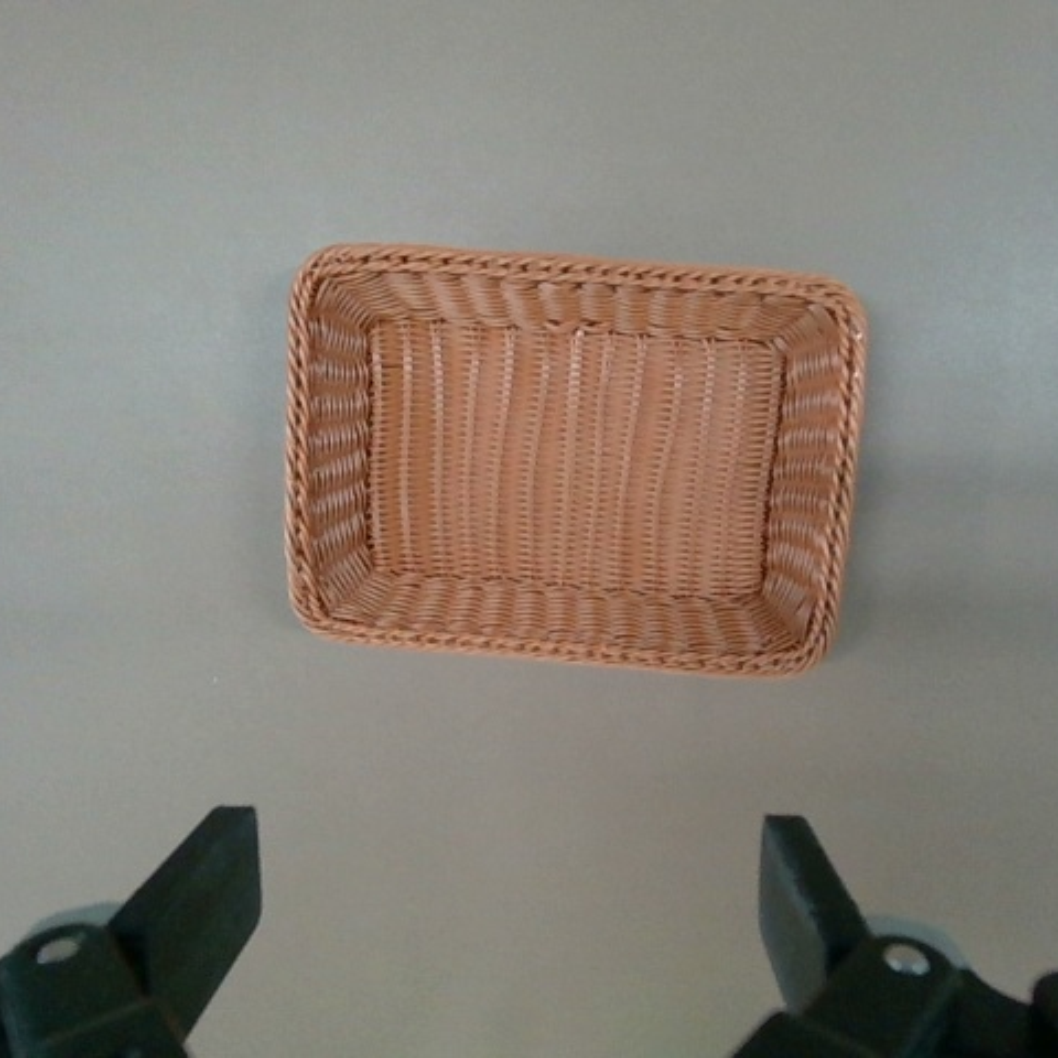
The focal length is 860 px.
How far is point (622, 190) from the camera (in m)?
0.555
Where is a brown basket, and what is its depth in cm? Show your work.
Pixel: (560, 457)
Edges: (287, 437), (852, 480)
Span in pixels = sqrt((852 - 287)^2 + (480 - 437)^2) = 567 px
Real span ≈ 34.6 cm
Depth = focal length * real span / span in pixels = 860 * 34.6 / 567 = 52.5 cm
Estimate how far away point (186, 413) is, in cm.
59.1
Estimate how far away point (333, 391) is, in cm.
54.8
